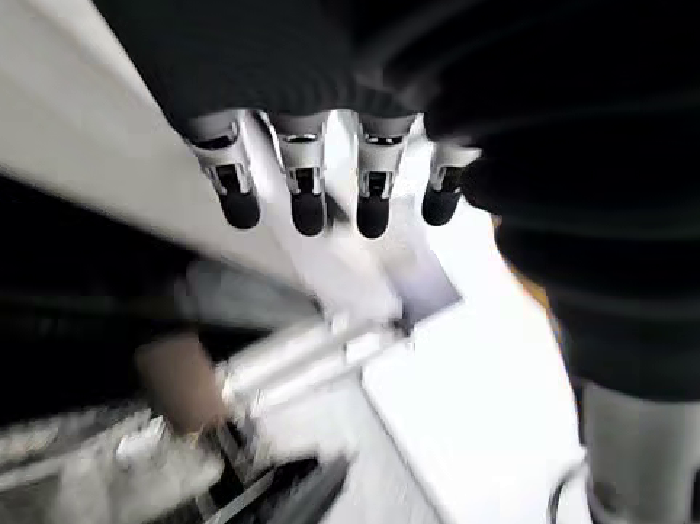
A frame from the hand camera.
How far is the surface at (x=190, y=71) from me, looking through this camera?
8.8 centimeters
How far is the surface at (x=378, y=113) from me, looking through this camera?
11.0 centimeters
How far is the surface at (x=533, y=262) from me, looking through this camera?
7.4 centimeters
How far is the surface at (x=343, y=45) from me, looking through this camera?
7.2 centimeters
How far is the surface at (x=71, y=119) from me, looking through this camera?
18.0 centimeters
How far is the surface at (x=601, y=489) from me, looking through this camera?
14.0 centimeters
